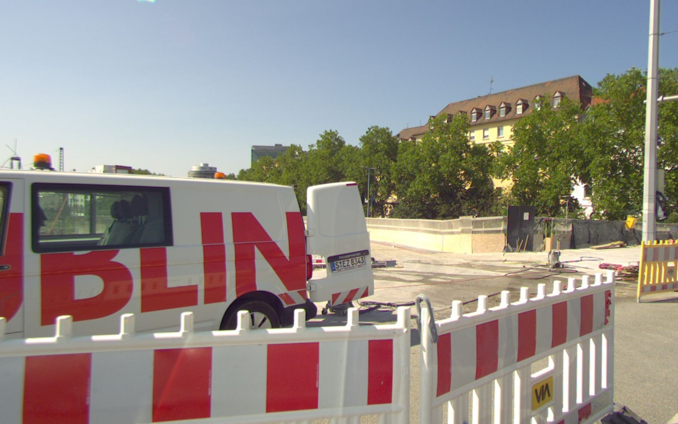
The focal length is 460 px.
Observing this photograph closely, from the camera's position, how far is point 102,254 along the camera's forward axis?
418 centimetres

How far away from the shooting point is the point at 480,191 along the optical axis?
59.9 meters

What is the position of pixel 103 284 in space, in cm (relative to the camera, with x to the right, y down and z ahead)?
(-208, 62, 414)

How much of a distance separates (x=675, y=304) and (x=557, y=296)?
6.34 feet

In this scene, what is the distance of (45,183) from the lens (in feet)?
13.2

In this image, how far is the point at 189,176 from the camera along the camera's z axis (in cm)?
515

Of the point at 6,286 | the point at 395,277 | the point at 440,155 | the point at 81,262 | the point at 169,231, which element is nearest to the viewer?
the point at 6,286

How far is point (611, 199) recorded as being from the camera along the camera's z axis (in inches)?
1666

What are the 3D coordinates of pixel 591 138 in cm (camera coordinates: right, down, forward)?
(2571, -722, 4556)

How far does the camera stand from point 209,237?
4.80 meters

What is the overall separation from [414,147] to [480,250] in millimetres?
50511

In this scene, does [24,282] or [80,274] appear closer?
[24,282]

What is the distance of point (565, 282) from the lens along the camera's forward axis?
35.7 feet

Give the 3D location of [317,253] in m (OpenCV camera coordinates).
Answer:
(-0.25, 0.48, 5.51)

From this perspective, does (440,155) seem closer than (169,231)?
No

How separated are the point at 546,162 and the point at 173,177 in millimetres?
52300

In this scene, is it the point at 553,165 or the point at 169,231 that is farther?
the point at 553,165

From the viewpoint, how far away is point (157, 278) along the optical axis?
441cm

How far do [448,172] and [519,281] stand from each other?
51.4 metres

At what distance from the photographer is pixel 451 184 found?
205 ft

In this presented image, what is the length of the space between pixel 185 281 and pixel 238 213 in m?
0.90

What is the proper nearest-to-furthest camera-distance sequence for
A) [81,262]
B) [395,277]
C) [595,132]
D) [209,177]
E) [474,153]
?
[81,262] → [209,177] → [395,277] → [595,132] → [474,153]

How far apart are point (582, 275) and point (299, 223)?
976cm
